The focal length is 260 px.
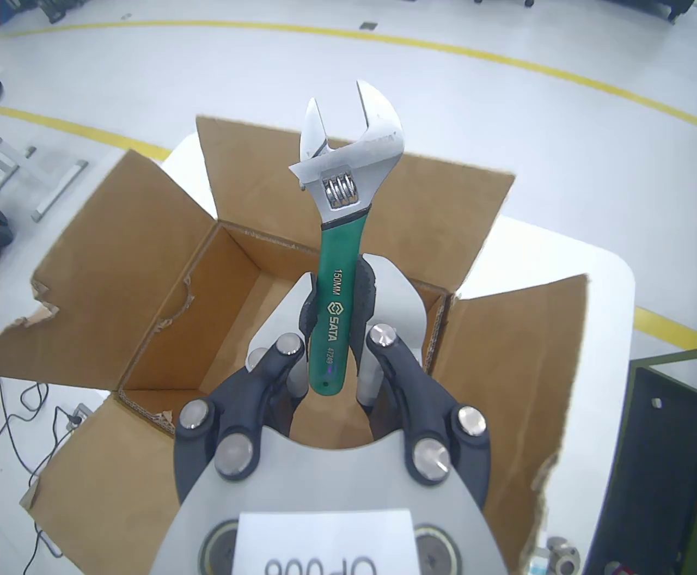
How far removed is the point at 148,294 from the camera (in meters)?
0.275

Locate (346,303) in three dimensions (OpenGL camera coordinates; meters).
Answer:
(0.004, -0.011, -0.116)

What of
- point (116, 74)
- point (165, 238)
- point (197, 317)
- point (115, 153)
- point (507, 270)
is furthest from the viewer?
point (116, 74)

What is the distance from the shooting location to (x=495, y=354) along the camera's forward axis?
0.200m

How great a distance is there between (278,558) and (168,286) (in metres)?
0.314

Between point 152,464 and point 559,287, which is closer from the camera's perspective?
point 559,287

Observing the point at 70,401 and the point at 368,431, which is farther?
the point at 70,401

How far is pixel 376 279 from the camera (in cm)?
9.9

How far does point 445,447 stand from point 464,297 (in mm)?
404

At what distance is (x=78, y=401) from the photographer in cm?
100.2

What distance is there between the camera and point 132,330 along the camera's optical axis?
0.267 m

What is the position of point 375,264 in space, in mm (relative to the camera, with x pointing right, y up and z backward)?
(16, 6, -109)

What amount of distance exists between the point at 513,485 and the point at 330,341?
0.149m

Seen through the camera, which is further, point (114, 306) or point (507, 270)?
point (507, 270)

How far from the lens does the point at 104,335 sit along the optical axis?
244 mm

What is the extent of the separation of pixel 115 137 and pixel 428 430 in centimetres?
235.7

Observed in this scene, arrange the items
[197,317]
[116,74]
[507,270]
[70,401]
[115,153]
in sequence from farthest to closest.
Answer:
[116,74] > [115,153] > [70,401] > [507,270] > [197,317]

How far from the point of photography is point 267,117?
155.0 centimetres

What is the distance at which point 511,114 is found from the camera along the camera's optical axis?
1.376 metres

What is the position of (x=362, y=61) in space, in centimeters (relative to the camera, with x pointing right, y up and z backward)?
(17.0, 146.4, -167.7)

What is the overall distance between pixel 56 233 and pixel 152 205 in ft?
5.709

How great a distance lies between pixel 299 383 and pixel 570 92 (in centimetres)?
227.4

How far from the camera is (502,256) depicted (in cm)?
43.9
